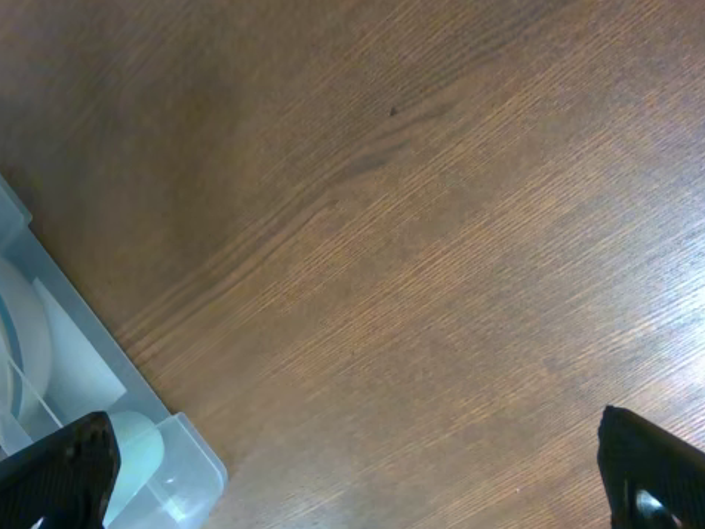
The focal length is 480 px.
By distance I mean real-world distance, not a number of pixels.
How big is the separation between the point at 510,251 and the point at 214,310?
0.731ft

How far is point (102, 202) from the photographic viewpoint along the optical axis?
38.0cm

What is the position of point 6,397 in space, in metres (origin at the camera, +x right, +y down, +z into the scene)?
(-0.240, 0.092, 0.327)

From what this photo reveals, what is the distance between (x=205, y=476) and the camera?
0.395 meters

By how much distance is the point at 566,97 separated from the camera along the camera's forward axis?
0.293m

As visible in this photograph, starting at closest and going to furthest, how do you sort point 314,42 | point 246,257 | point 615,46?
point 615,46, point 314,42, point 246,257

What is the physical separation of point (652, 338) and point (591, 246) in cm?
7.0

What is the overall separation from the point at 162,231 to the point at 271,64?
0.152 metres

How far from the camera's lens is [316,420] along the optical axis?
0.367m

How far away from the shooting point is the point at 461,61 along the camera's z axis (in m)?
0.303

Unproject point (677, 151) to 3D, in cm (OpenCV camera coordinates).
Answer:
(19.2, -6.7, 28.4)

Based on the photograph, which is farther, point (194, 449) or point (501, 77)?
point (194, 449)

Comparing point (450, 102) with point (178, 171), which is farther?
point (178, 171)

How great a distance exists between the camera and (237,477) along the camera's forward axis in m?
0.392

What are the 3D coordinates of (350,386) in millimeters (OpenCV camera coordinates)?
(-2, 90, 356)

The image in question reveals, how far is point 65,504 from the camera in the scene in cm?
8.1

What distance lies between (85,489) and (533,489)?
12.94 inches

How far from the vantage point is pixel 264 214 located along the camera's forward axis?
0.350m

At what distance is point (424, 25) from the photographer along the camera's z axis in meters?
0.305

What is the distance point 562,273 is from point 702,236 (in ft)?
0.268

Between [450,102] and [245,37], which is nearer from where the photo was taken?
[450,102]

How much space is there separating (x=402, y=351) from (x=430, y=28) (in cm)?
21.6

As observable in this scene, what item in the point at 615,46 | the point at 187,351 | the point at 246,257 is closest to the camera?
the point at 615,46
